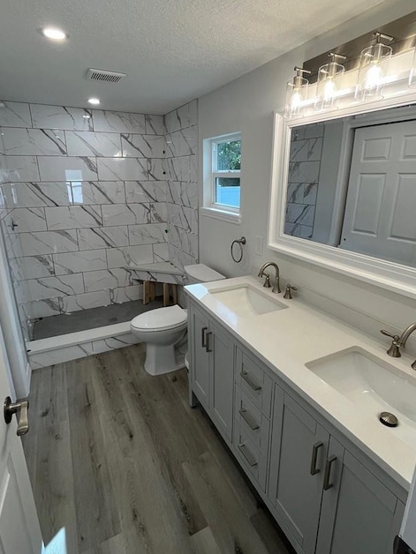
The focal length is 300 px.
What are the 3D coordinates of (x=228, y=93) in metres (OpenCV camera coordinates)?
(0.15, -1.37, 2.12)

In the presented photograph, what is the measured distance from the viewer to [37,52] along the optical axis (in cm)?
160

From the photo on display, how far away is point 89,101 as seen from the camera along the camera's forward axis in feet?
8.89

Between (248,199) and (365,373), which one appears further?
(248,199)

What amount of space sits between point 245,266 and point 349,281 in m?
0.89

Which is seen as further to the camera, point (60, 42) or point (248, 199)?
point (248, 199)

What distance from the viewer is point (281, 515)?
4.38 ft

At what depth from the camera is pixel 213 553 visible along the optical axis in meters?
1.40

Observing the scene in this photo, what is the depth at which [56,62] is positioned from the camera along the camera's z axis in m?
1.74

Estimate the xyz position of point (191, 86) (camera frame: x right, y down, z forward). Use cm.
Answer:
(-13, -147, 221)

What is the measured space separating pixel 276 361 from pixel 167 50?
5.52ft

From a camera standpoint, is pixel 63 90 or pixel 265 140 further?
pixel 63 90

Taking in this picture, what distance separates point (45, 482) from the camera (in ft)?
5.67

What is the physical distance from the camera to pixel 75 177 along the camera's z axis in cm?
317

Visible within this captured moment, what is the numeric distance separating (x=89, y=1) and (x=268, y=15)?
0.73m

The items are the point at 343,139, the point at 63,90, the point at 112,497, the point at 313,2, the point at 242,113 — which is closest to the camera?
the point at 313,2

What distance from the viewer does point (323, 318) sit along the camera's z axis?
153 cm

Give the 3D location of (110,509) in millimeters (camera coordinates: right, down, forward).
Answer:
(-484, 1160, 1584)

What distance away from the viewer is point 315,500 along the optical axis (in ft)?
3.65

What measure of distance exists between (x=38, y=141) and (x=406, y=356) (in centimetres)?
346

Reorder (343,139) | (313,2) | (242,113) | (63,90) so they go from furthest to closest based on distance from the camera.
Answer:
(63,90) > (242,113) > (343,139) > (313,2)

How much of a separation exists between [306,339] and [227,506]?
3.18ft

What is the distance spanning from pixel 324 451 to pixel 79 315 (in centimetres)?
301
